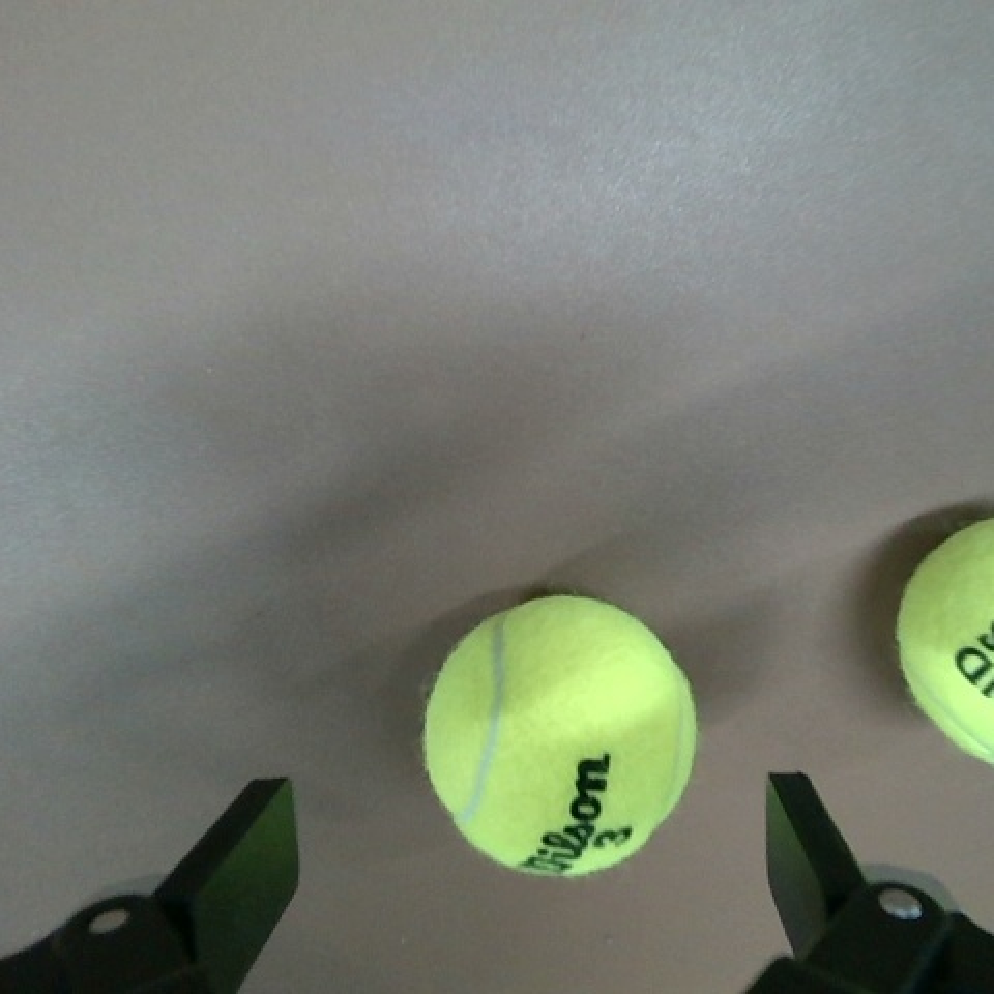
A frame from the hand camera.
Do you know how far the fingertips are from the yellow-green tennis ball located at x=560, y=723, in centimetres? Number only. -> 1.7
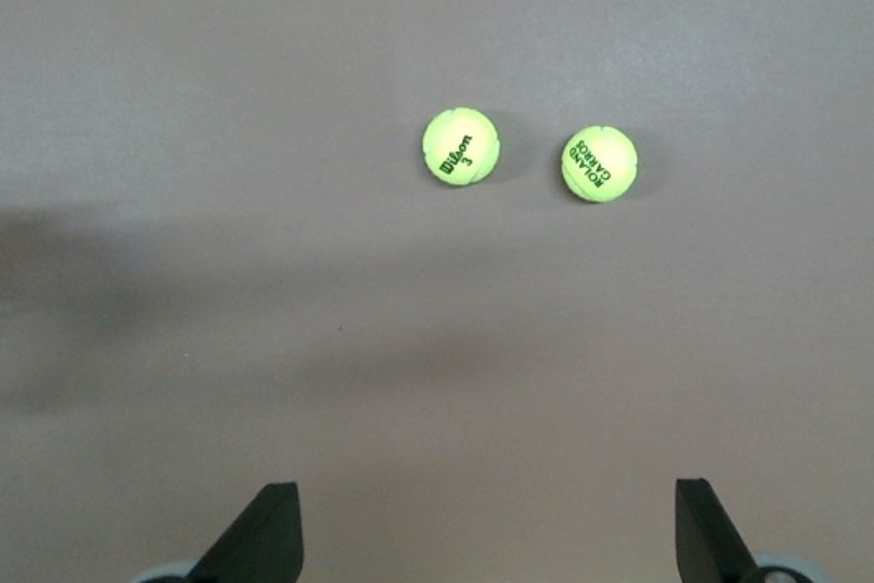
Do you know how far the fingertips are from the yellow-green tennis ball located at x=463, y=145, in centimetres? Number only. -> 41.8
